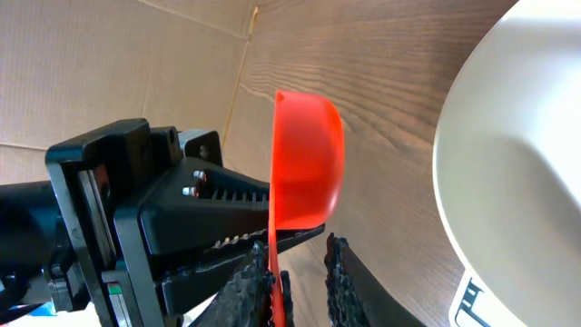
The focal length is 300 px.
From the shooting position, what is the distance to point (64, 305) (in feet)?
0.371

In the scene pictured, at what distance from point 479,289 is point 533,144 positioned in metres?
0.108

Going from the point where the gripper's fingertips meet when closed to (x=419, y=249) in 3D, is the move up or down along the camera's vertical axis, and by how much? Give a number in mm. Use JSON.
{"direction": "down", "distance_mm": 47}

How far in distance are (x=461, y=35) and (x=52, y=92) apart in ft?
2.587

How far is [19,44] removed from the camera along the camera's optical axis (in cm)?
60.7

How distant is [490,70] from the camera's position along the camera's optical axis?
15.4 cm

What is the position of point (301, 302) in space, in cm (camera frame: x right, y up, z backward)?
(2.0, -20.2, -42.0)

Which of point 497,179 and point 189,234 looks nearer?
point 189,234

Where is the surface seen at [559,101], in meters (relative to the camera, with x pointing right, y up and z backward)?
(0.151, 0.034, -0.162)

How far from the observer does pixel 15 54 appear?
1.999ft

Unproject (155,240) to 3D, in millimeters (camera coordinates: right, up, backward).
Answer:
(-47, -28, -105)

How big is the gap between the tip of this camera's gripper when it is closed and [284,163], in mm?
36

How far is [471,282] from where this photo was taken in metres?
0.213

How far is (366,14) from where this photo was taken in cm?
39.0

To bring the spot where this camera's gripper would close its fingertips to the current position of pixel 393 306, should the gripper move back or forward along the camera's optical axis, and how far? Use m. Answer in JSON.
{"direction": "back", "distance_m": 0.038}

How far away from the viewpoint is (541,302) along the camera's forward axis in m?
0.126

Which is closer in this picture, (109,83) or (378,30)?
(378,30)

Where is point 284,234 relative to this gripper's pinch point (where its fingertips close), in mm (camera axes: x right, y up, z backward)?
(-1, 2, -37)

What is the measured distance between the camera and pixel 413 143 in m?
0.298

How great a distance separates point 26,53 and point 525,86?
839mm

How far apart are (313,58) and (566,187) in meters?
0.395

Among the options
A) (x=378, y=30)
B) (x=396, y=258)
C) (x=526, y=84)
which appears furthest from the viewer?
(x=378, y=30)

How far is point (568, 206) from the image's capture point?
0.525ft

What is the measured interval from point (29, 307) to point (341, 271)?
0.429 ft

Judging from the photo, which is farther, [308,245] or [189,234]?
[308,245]

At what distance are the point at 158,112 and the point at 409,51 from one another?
63.6cm

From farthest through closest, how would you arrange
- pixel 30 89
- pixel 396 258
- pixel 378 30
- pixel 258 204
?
pixel 30 89 → pixel 378 30 → pixel 396 258 → pixel 258 204
